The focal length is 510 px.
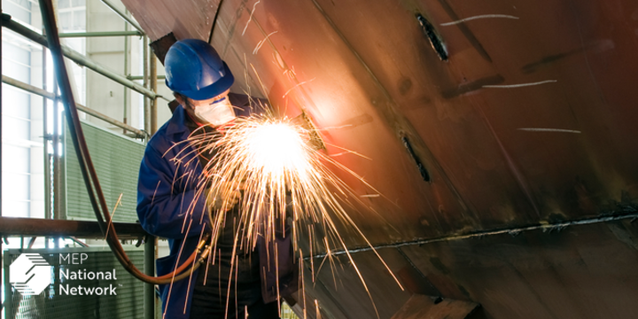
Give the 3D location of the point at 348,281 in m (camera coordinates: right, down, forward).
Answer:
(0.15, 0.61, 2.56)

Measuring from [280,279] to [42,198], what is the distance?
41.2 feet

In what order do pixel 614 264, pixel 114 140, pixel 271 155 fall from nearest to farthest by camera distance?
pixel 614 264 → pixel 271 155 → pixel 114 140

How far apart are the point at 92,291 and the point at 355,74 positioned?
2.89m

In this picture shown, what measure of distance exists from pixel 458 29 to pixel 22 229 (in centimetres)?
168

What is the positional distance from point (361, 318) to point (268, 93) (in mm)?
1354

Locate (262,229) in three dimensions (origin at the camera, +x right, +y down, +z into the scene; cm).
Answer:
(-25, 31, 224)

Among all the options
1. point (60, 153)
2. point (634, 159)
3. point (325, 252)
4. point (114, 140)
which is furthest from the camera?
point (114, 140)

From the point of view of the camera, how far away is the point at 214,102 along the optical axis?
2.17m

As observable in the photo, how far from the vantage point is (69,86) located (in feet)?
5.56

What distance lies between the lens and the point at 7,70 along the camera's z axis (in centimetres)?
1225

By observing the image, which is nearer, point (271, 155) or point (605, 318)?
point (605, 318)

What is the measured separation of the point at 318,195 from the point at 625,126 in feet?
4.40

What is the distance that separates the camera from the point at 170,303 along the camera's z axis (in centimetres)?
221

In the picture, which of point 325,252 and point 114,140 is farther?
point 114,140

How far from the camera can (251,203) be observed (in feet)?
7.32

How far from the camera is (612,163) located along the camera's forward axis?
98cm

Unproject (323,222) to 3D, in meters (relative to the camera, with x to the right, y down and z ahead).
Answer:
(0.02, 0.29, 2.37)

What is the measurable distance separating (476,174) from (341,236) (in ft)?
3.66

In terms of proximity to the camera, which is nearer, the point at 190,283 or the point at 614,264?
the point at 614,264

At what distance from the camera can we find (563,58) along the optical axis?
928 millimetres

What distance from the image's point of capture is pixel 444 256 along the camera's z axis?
5.40ft

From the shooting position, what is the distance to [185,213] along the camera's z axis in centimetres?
210
